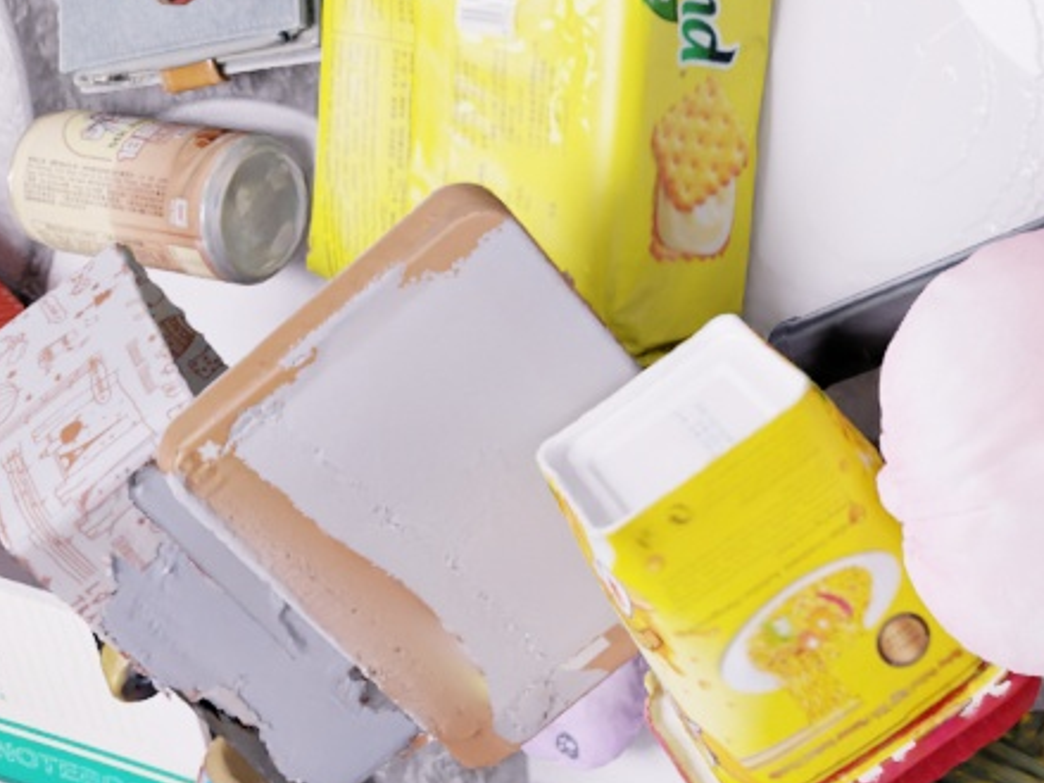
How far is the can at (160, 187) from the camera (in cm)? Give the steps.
Edge pixels: (8, 175), (308, 217)
Real span ≈ 11.9 cm
Span in the image = √((308 - 8)² + (217 - 175)²) = 303 px
Focal length ≈ 2180 px
Distance = focal length · real span / span in the image = 2180 · 11.9 / 303 = 85.6 cm
